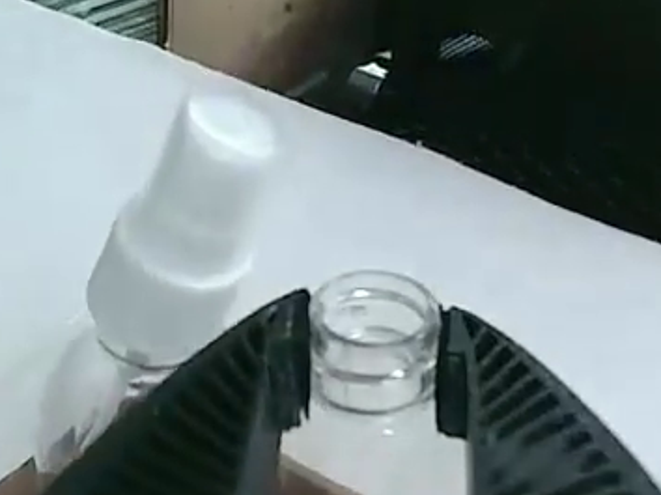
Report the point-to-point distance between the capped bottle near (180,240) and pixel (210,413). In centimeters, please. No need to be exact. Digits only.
4
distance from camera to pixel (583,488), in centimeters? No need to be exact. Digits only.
9
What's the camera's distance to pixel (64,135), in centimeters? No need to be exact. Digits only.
44
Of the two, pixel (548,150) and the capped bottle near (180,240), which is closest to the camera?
capped bottle near (180,240)
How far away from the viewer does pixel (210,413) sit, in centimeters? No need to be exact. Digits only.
11
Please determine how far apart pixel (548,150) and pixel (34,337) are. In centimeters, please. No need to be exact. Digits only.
42
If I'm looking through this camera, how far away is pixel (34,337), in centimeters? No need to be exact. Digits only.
31
